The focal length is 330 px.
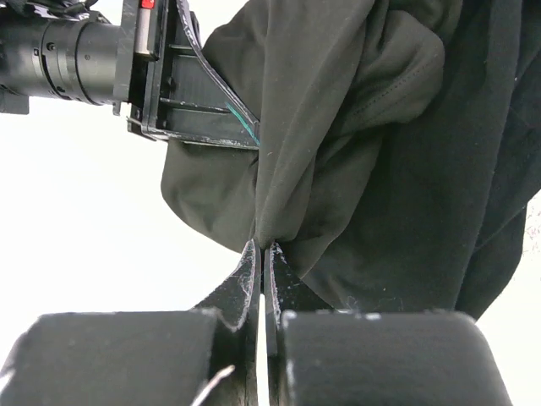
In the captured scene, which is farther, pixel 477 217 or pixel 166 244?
pixel 166 244

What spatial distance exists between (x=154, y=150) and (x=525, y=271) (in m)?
0.496

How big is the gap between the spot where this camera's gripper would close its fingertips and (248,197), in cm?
8.4

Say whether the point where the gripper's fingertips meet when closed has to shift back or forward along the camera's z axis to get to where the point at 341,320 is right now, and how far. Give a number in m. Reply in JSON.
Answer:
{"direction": "back", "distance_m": 0.116}

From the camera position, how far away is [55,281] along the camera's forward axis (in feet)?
1.819

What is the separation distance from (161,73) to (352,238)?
0.161 metres

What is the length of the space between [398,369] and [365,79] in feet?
0.510

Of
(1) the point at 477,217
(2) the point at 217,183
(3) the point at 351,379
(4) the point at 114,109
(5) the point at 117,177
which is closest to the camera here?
(3) the point at 351,379

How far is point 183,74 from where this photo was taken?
0.228 meters

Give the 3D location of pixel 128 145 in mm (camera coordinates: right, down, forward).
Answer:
(-223, -91, 520)

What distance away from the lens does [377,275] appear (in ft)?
0.600

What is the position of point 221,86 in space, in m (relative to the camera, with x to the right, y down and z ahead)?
(-0.033, -0.080, 0.224)

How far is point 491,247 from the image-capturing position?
0.178 metres

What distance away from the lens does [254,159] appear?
0.764 feet

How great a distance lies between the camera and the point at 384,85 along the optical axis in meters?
0.162

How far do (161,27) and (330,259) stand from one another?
184 millimetres

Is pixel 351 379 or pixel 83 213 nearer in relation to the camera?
pixel 351 379

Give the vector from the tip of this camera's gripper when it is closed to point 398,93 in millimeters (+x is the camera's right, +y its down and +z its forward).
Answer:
(64, -74, 9)

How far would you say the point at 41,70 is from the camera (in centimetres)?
22.2

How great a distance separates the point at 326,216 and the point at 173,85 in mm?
143

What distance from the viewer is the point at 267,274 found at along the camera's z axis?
4.17 inches

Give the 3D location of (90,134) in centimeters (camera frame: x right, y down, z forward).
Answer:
(-26.9, -10.4, 49.6)

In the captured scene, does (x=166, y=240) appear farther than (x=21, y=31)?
Yes

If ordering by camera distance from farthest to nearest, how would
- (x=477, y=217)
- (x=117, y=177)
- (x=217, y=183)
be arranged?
(x=117, y=177), (x=217, y=183), (x=477, y=217)

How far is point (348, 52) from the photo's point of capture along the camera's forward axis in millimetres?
153

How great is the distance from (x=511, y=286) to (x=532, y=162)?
2.95 inches

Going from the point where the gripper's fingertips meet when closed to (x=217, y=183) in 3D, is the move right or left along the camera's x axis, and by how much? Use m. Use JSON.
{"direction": "left", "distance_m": 0.036}
